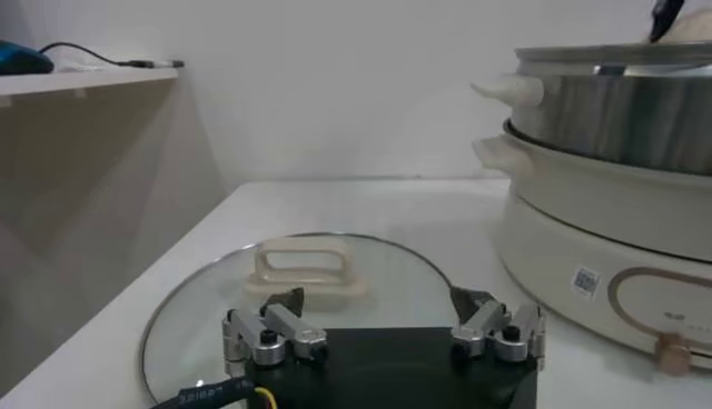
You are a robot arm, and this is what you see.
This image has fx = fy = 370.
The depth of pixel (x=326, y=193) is 62.5 cm.
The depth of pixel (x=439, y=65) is 60.1 cm.
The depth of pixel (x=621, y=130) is 23.4 cm.
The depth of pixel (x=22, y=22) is 63.7 cm.
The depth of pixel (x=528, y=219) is 32.7 cm.
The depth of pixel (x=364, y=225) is 50.9 cm.
